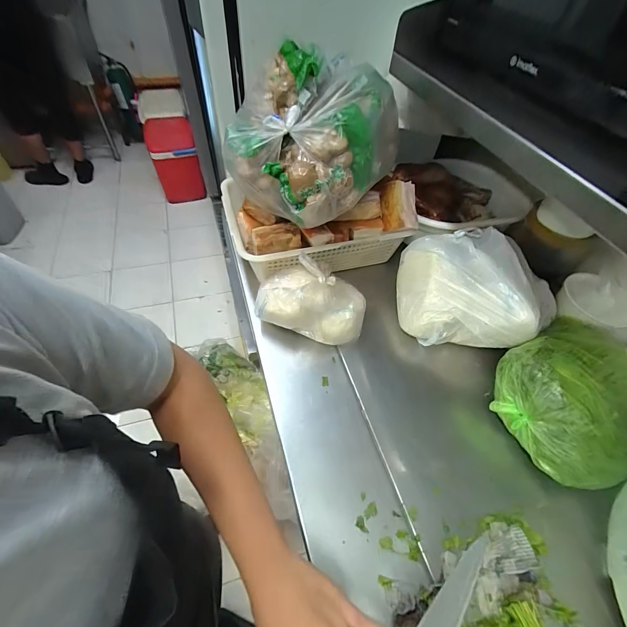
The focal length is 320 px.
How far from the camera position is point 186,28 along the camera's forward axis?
97.7cm

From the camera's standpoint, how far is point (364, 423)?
0.535 m

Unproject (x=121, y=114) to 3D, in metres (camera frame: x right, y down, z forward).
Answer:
(-1.323, -1.369, 2.237)

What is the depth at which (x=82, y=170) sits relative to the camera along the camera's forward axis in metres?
2.124

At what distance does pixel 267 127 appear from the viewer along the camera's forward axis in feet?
1.665

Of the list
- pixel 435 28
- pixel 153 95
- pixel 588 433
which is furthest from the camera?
pixel 153 95

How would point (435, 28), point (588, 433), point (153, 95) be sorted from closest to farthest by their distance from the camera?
point (588, 433), point (435, 28), point (153, 95)

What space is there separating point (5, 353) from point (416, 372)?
691 mm

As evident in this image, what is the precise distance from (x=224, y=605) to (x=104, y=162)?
2527mm

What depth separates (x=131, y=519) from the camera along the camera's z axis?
20.5 centimetres

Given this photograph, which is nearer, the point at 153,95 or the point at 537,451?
the point at 537,451

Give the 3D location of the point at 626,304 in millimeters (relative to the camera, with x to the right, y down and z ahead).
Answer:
(601, -18, 623)

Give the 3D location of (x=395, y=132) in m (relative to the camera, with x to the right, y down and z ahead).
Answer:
(0.150, -0.330, 0.593)

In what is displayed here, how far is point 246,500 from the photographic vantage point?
0.329m

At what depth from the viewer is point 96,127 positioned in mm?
2094

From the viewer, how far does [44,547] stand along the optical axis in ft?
0.530

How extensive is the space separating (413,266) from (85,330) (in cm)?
55.6

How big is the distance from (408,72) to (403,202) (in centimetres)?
21.9

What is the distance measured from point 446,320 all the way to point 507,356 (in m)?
0.113

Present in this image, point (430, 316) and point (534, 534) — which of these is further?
point (430, 316)

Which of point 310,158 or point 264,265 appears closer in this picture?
point 310,158

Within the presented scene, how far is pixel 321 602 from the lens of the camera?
30.8cm

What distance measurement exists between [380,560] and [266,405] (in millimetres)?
920
